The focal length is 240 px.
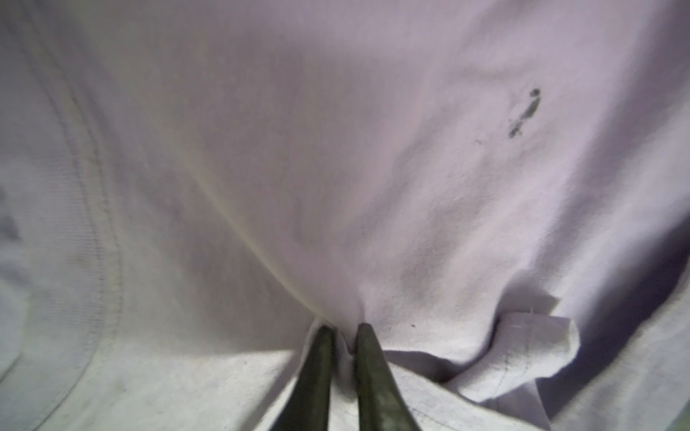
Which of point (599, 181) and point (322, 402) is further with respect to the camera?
point (599, 181)

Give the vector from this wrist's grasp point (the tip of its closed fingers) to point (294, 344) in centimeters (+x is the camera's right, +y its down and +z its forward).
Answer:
(-1.9, 0.1, 0.3)

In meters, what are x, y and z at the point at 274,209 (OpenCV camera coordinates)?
(-0.024, 0.001, 0.082)

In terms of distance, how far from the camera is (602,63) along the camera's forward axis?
0.082 m

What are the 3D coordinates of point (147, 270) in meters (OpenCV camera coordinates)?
(-0.067, 0.020, 0.081)

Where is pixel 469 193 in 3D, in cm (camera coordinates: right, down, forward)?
(4.6, -0.5, 8.8)

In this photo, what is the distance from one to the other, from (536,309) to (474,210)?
2.15 inches

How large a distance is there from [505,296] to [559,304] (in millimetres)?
26

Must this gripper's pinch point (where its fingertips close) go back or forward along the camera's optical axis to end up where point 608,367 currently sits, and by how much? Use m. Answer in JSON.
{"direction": "forward", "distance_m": 0.019}

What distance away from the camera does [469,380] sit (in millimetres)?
101

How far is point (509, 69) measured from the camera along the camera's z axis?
0.259 feet

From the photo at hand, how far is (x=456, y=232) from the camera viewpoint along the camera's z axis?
0.295 feet

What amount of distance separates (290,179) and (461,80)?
6.3 centimetres

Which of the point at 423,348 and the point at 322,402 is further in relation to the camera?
the point at 423,348

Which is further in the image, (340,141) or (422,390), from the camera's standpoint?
(422,390)

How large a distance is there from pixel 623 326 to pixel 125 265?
0.676 feet

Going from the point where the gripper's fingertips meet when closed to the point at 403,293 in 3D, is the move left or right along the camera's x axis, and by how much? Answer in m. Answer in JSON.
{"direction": "right", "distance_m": 0.024}

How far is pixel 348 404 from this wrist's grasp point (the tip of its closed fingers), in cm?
2.1

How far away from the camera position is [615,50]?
0.082 m

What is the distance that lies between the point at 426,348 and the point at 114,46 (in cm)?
13.9

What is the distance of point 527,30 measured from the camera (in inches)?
3.02

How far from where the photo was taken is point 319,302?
3.55 inches

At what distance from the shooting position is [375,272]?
0.091m

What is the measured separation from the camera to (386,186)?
8.4cm

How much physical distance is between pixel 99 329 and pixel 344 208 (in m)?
0.094
